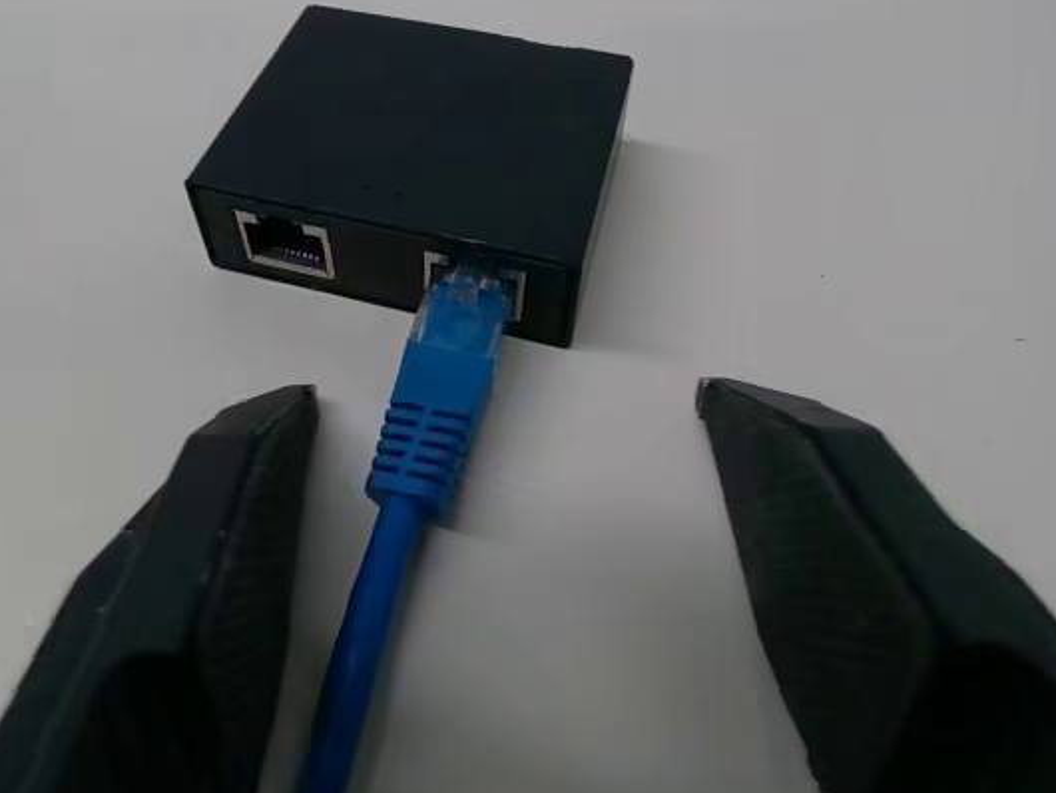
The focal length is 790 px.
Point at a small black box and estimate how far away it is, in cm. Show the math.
Location: (391, 150)
Opposite edges: (231, 117), (602, 203)
Apparent span = √((602 - 231)² + (203 - 117)²) = 381 px
Physical span ≈ 5.5 cm
Distance = focal length × physical span / apparent span = 790 × 5.5 / 381 = 11.4 cm
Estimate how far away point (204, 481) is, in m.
0.072
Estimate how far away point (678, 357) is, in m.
0.113
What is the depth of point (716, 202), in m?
0.130
